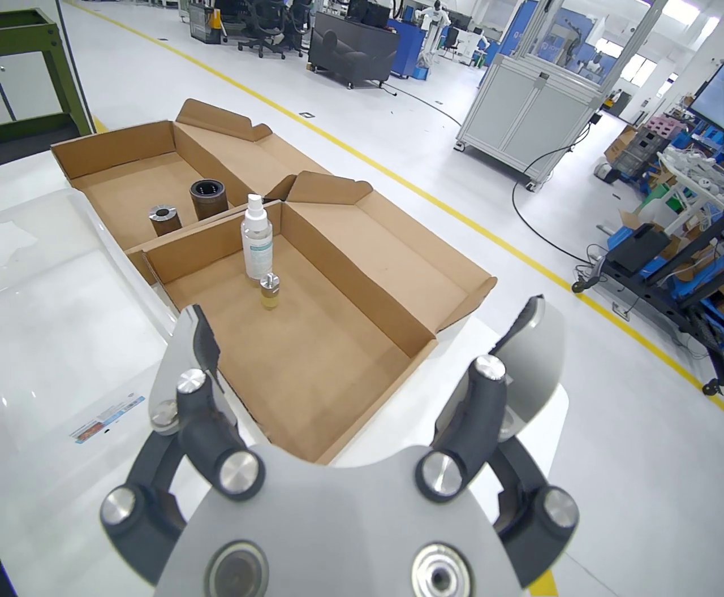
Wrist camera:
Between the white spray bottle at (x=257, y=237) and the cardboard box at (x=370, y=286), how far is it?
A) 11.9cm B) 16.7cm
B
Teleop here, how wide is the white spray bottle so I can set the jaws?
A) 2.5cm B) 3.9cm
B
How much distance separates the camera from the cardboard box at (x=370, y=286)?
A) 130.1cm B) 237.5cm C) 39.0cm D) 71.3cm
C
